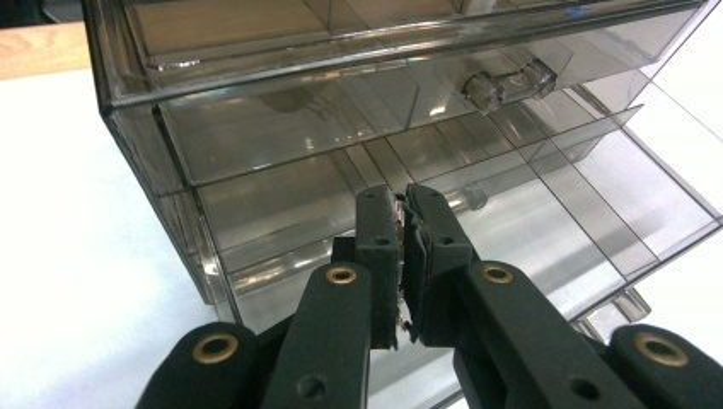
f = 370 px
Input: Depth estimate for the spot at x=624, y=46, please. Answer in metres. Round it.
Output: 0.15 metres
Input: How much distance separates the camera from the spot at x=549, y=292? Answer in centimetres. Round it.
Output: 18 centimetres
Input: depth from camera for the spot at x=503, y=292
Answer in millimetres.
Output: 67 millimetres
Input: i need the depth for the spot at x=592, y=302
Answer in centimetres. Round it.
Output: 18 centimetres
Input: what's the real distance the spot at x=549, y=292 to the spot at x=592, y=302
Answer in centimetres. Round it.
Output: 2 centimetres
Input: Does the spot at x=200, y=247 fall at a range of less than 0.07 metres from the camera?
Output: no
